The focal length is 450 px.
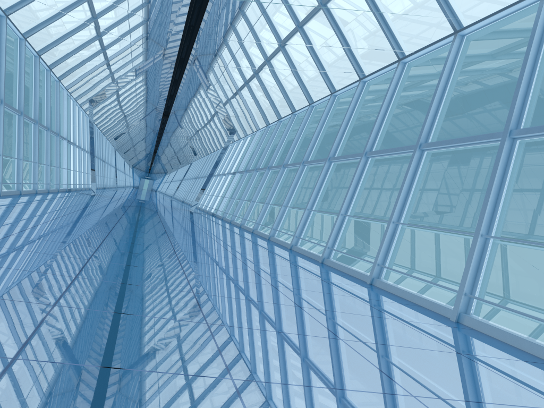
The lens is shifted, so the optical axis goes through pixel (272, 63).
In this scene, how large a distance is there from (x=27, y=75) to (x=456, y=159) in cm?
3567

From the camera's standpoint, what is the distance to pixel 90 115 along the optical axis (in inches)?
873

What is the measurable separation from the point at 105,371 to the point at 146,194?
49180 mm

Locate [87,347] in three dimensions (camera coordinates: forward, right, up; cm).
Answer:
(230, -95, -145)

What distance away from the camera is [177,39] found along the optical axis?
8688 millimetres

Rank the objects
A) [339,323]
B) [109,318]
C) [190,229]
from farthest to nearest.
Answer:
[190,229]
[339,323]
[109,318]

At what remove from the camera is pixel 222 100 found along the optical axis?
1471 centimetres

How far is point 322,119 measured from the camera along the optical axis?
13653mm

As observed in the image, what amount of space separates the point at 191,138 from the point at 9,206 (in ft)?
59.5

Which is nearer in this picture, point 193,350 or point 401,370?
point 193,350

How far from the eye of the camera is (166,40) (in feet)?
29.4

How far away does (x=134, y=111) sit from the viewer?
65.0 ft

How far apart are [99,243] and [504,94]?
48072 millimetres

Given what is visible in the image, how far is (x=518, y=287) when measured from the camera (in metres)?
40.7

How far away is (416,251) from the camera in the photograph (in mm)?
35687

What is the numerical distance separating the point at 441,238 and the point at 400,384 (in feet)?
130

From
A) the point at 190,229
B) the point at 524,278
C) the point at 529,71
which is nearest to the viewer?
the point at 529,71

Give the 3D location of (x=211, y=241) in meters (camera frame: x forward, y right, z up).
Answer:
(8.86, -1.20, -3.51)

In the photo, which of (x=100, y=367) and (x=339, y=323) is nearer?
(x=100, y=367)

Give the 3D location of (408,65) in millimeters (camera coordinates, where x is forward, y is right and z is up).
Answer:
(42738, 12948, -118)

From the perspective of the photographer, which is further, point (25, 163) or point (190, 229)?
point (25, 163)

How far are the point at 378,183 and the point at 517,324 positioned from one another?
805 inches

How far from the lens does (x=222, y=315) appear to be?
340 cm
